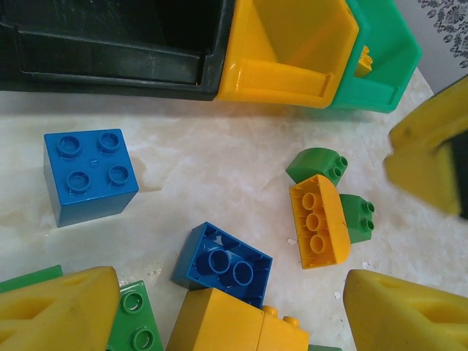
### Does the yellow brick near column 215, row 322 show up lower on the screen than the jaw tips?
Yes

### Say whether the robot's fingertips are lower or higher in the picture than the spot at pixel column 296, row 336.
Higher

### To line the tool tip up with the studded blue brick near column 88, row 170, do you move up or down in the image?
Up

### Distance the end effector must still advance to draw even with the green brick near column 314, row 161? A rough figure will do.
14 cm

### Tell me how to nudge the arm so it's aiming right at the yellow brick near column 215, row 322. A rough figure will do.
1 cm left; 4 cm down

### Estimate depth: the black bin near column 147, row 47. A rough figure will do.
15 cm

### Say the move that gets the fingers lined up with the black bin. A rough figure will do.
4 cm left; 7 cm up

